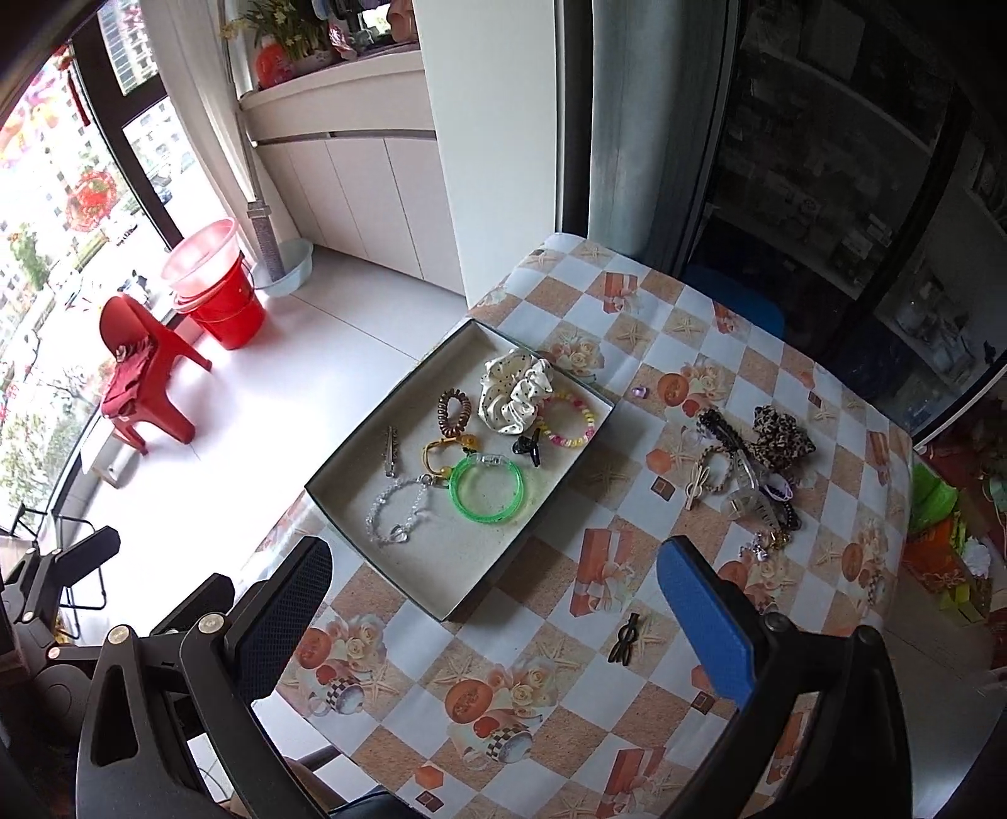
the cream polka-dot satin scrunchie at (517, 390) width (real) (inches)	3
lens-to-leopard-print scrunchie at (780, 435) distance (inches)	15
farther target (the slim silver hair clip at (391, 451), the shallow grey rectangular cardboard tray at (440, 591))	slim silver hair clip
